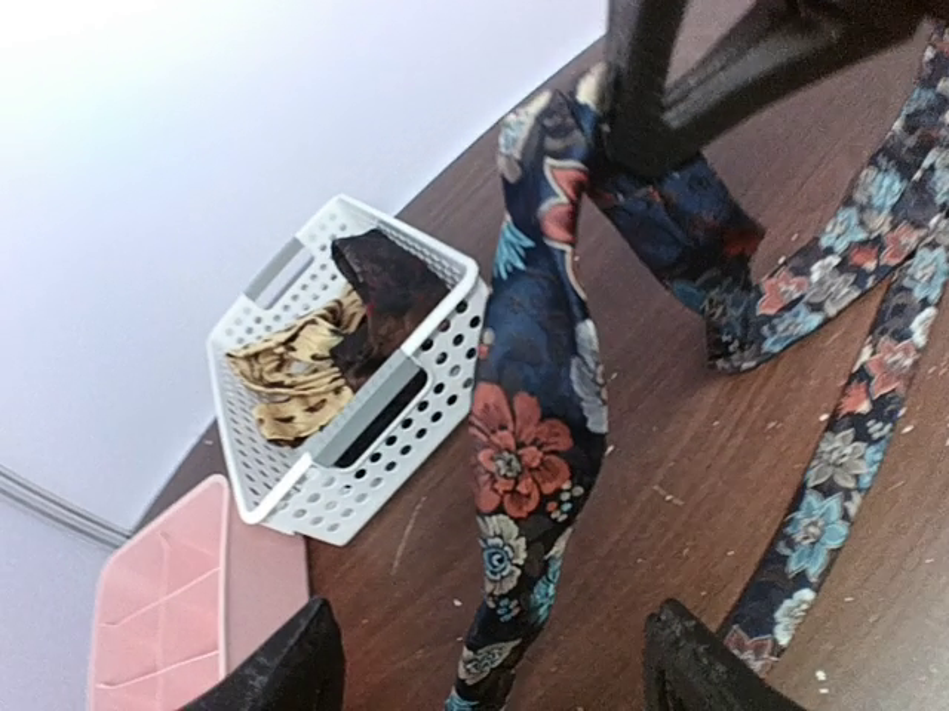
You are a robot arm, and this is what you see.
In the frame, the patterned fabric at (539, 411) relative to the white perforated basket at (288, 489) is on the right.
the patterned fabric at (539, 411) is the destination; in depth from the camera, the white perforated basket at (288, 489) goes closer
